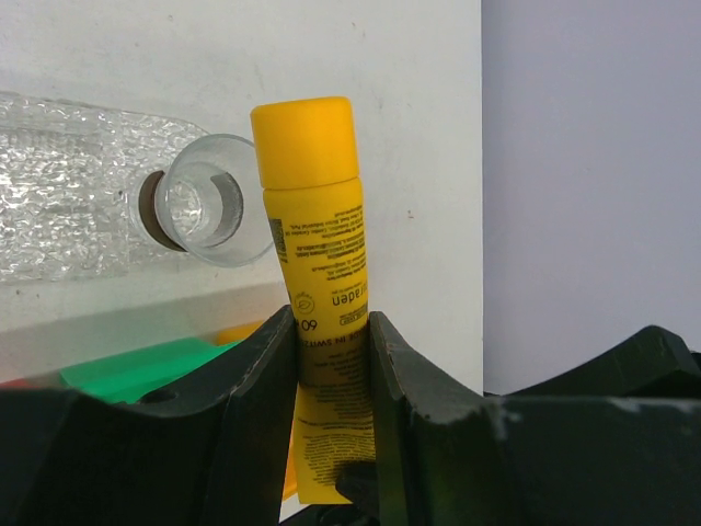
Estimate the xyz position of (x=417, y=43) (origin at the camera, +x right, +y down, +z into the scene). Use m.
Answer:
(0.091, -0.293, 0.559)

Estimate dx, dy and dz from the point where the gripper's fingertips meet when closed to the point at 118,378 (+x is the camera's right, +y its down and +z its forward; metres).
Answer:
(-0.138, 0.052, 0.116)

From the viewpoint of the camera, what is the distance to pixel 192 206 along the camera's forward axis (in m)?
0.366

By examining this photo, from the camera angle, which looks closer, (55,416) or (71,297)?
(55,416)

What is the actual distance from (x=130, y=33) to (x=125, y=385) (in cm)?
26.2

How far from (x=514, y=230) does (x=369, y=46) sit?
1.226 feet

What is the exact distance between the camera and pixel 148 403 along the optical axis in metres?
0.068

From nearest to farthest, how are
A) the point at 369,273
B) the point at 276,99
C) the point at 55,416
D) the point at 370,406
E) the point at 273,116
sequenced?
1. the point at 55,416
2. the point at 273,116
3. the point at 370,406
4. the point at 276,99
5. the point at 369,273

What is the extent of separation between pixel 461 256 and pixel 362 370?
545 mm

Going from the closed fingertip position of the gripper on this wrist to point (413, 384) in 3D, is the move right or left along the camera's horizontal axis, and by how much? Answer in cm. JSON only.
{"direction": "right", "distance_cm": 1.7}

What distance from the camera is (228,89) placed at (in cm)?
38.5

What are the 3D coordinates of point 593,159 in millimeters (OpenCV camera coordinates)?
(347, -153, 605)

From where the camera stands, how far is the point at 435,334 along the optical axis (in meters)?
0.619

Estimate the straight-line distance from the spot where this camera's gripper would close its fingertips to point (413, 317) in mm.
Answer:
446

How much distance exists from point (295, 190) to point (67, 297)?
27.4 cm

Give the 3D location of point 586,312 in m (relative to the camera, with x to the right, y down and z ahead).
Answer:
(0.353, 0.067, 0.633)

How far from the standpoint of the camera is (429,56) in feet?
1.890

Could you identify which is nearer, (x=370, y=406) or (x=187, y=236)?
(x=370, y=406)

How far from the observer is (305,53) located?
1.437 feet

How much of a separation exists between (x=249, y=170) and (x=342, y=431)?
206 millimetres

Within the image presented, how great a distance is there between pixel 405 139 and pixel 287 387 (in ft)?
1.589

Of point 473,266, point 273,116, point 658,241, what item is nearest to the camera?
point 273,116

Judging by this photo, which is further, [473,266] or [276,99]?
[473,266]

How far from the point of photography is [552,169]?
2.121 ft

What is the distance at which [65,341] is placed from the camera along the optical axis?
31.0cm

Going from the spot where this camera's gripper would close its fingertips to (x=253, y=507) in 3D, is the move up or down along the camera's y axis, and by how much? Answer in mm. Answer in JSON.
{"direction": "down", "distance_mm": 29}

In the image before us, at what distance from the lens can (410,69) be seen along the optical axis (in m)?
0.549
